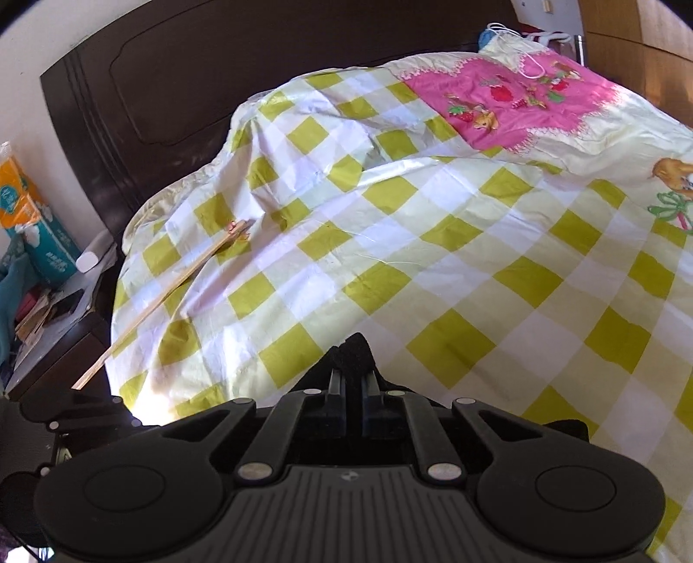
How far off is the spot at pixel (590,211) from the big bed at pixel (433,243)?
22.0 cm
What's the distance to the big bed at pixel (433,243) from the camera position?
35.5 cm
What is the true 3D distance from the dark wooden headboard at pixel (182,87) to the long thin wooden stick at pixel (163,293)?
52.3 cm
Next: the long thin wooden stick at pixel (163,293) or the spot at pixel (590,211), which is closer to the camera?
The spot at pixel (590,211)
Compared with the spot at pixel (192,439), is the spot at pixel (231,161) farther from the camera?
Yes
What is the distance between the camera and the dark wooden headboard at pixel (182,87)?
57.3 cm
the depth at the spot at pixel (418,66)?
56.3 cm
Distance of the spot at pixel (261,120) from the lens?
53.2 cm
